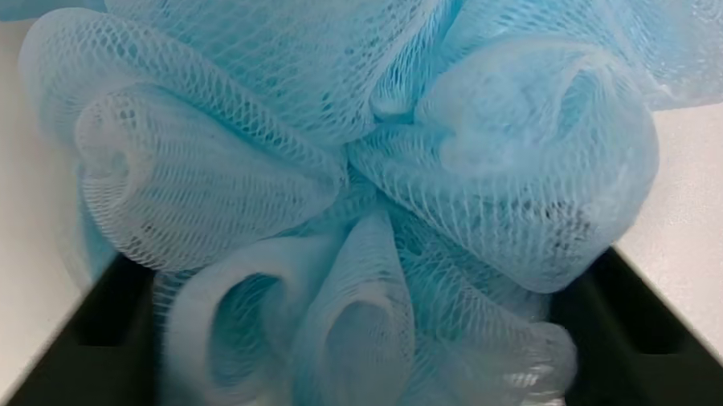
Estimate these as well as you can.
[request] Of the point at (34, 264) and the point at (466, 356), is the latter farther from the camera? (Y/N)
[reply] N
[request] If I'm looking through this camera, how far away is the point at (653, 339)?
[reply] 9.0 cm
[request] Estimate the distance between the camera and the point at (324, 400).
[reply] 8.7 cm
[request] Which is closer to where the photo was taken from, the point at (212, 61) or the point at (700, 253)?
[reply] the point at (212, 61)
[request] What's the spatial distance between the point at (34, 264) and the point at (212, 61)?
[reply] 13.1 cm
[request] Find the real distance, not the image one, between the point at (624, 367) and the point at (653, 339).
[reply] 1.3 cm
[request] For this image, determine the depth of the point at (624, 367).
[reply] 8.1 cm
